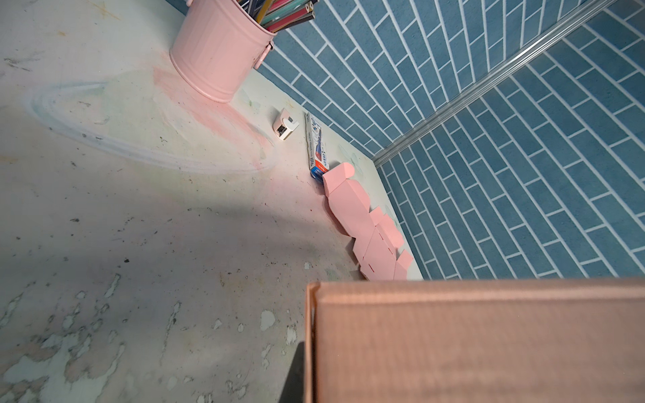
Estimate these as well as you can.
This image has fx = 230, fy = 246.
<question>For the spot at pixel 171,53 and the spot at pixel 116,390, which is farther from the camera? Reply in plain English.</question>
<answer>Of the spot at pixel 171,53 and the spot at pixel 116,390, the camera is farther from the spot at pixel 171,53.</answer>
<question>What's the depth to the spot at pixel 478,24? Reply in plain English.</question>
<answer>The distance between the lens and the spot at pixel 478,24 is 56.6 centimetres.</answer>
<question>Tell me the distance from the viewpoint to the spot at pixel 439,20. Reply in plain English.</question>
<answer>In this image, the depth of the spot at pixel 439,20 is roughly 53.1 centimetres.</answer>
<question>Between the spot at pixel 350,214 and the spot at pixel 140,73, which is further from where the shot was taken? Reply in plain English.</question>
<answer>Looking at the spot at pixel 140,73 and the spot at pixel 350,214, the one further back is the spot at pixel 350,214.</answer>
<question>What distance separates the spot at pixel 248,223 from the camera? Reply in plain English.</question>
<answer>The z-distance from the camera to the spot at pixel 248,223 is 28.2 centimetres.</answer>
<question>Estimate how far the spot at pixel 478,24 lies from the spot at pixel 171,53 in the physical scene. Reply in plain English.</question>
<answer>The distance of the spot at pixel 171,53 from the spot at pixel 478,24 is about 70.2 centimetres.</answer>
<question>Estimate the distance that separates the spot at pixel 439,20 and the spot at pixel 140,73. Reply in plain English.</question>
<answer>Measured point to point, the spot at pixel 439,20 and the spot at pixel 140,73 are 62.8 centimetres apart.</answer>
